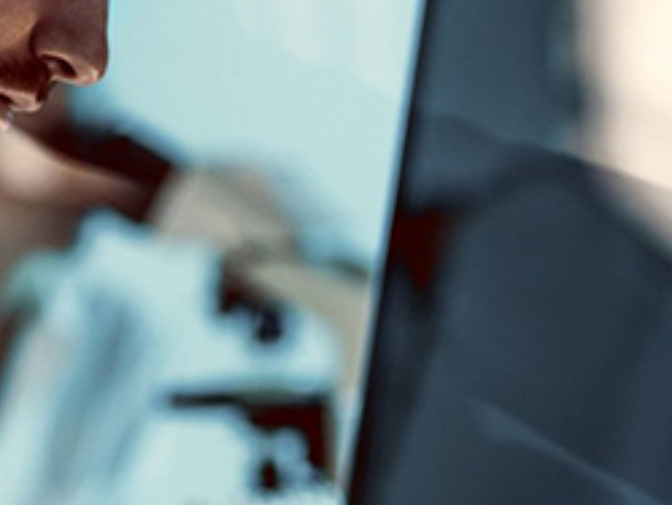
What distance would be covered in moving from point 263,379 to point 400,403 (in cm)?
32

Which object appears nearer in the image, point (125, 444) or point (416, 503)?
point (416, 503)

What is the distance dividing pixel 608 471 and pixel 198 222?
57cm

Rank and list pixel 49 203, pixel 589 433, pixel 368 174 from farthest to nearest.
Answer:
pixel 49 203
pixel 368 174
pixel 589 433

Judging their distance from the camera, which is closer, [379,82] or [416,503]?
[416,503]

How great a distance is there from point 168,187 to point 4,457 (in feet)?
0.93

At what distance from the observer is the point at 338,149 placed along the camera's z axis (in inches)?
44.6

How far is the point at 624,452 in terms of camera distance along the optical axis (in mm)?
774

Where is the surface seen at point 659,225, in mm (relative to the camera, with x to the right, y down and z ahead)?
(156, -13, 766)

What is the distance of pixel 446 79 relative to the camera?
89cm

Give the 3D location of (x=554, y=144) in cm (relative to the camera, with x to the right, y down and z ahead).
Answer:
(11, -6, 83)

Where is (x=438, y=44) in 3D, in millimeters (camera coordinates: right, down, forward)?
(58, -119, 895)

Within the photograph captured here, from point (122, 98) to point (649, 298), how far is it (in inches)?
24.6

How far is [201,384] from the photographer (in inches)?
48.6

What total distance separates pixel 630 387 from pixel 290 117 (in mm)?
466

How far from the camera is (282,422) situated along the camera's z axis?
3.86ft

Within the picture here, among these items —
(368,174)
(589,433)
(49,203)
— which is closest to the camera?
(589,433)

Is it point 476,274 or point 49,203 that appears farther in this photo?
point 49,203

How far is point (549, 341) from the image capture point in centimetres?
81

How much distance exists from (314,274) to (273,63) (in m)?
0.16

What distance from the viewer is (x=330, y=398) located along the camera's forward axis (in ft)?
3.83

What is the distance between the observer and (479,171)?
864 millimetres

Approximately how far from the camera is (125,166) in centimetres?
132
